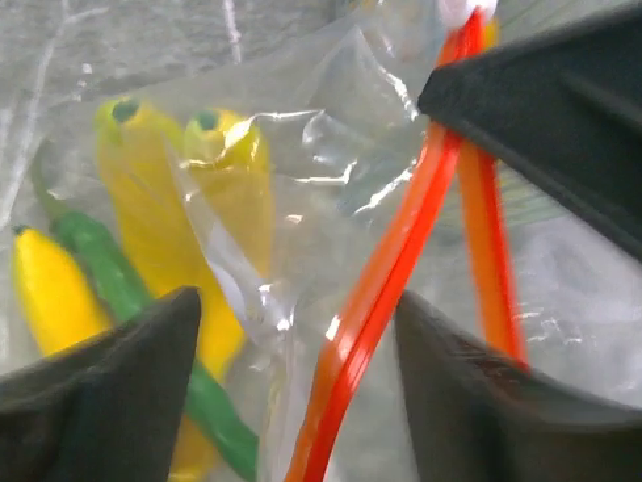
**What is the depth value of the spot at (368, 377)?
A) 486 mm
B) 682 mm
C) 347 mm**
C) 347 mm

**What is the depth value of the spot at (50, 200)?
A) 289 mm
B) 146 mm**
A) 289 mm

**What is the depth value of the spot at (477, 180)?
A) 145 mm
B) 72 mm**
A) 145 mm

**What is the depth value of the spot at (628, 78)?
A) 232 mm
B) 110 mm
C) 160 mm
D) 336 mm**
B) 110 mm

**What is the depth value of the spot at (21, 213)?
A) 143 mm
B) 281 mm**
B) 281 mm

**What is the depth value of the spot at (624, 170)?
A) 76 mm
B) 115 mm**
B) 115 mm

